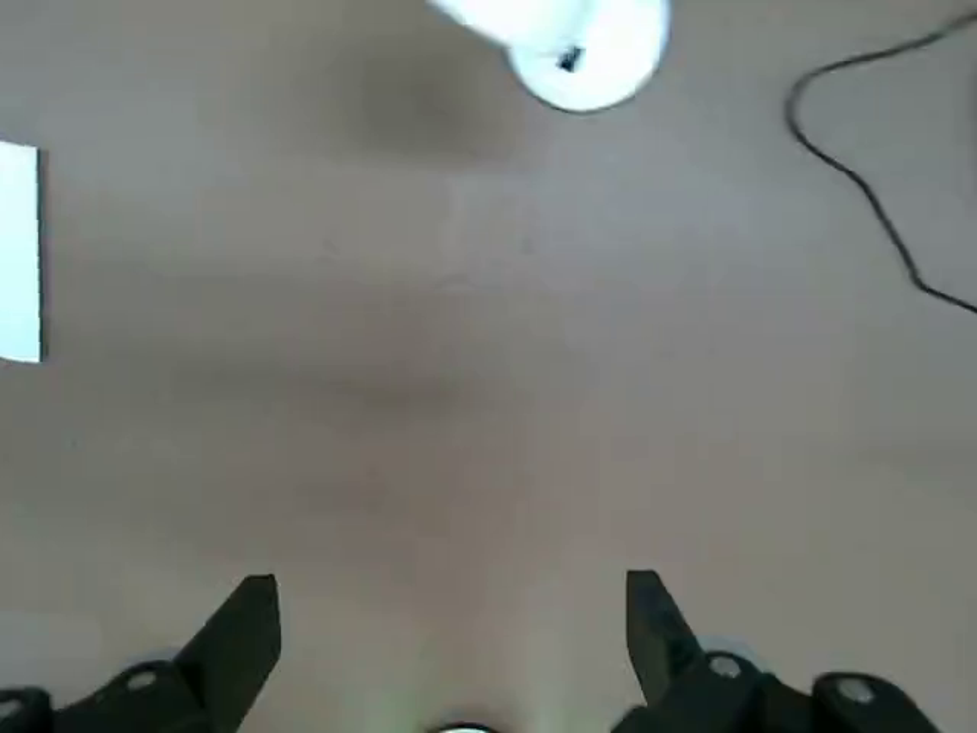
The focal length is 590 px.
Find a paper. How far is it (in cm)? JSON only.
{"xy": [20, 252], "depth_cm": 58.6}
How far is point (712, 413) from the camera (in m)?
0.58
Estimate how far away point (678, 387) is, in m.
0.58
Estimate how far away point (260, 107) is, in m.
0.55
